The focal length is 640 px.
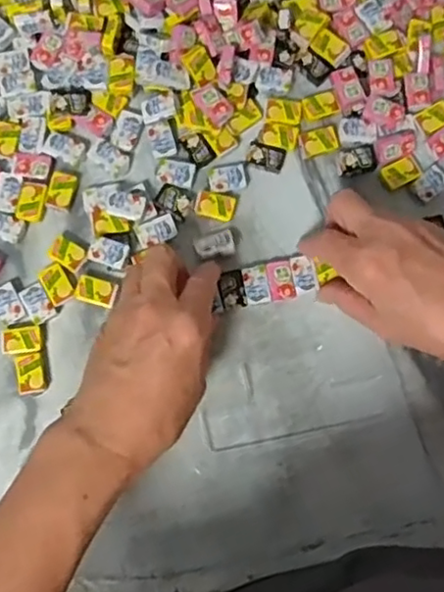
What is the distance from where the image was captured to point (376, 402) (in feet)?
1.425

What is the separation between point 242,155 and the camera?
1.471 feet

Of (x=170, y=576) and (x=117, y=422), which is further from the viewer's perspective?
(x=170, y=576)

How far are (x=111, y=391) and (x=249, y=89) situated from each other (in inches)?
9.27

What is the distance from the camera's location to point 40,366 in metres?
0.427

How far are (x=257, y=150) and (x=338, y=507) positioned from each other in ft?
0.804

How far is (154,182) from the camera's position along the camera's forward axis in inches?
17.60

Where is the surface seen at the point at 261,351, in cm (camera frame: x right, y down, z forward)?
(2.6, 3.7, 43.6)

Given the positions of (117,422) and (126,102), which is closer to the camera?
(117,422)

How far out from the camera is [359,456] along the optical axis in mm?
433

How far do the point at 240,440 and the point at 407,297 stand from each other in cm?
15.1

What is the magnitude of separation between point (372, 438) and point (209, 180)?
20.5 cm

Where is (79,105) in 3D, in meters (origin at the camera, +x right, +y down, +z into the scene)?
(-0.099, -0.133, 0.438)

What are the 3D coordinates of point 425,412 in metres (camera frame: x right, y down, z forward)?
(0.135, 0.076, 0.434)

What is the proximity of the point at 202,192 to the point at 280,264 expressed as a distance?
73mm

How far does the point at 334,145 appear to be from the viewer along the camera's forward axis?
446 millimetres

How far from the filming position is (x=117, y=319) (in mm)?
378

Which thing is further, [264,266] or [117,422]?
[264,266]

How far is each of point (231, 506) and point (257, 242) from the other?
175 millimetres

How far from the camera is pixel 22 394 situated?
1.390 ft

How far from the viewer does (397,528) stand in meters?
0.427
